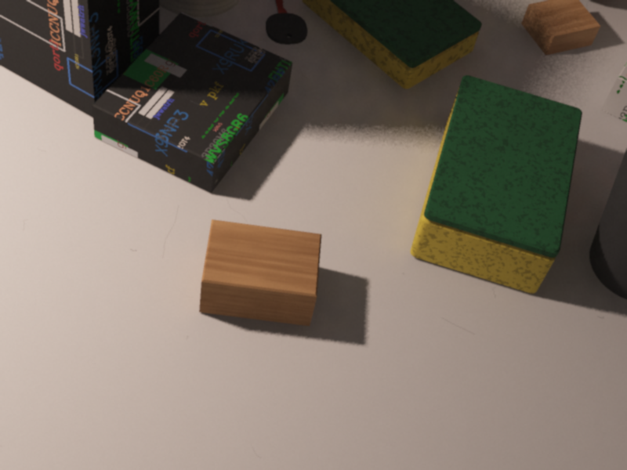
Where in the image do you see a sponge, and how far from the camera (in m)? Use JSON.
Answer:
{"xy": [500, 185], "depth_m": 0.516}

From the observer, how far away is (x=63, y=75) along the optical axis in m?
0.546

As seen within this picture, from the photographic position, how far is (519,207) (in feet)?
1.669

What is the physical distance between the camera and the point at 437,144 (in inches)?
22.98

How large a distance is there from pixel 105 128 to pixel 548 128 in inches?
9.70

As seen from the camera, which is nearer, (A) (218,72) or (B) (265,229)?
(B) (265,229)

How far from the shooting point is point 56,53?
53.6cm

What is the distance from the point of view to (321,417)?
467 mm

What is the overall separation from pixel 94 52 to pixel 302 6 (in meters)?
0.171

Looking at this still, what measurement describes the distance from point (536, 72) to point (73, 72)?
29.3 cm

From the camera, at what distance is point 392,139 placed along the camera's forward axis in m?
0.582

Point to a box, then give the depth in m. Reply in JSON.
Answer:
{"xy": [192, 101], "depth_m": 0.542}

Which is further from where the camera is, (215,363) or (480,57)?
(480,57)

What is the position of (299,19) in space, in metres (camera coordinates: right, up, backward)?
(-0.009, 0.138, -0.629)

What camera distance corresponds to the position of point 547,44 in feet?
2.098

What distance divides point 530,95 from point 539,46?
3.99 inches

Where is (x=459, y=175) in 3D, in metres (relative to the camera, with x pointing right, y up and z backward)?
(0.077, 0.031, -0.516)

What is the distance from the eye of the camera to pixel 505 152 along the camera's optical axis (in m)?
0.531

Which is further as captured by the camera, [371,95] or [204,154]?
[371,95]
